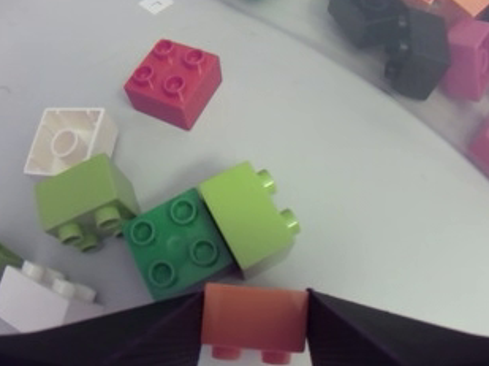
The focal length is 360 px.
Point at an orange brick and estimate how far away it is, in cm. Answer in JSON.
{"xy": [253, 319], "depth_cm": 9.9}
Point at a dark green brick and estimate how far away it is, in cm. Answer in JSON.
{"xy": [178, 244], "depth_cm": 12.2}
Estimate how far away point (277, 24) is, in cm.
17.2
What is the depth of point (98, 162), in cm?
11.8
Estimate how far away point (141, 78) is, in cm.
13.9
